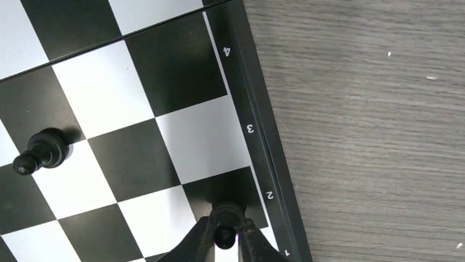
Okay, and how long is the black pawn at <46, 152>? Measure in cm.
approximately 2.3 centimeters
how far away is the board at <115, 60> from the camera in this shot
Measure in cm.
approximately 13.9 centimeters
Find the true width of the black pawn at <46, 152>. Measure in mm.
approximately 15 millimeters
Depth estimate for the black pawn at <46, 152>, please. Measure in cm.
approximately 14.6 centimeters
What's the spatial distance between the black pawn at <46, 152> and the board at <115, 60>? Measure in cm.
approximately 4.7 centimeters
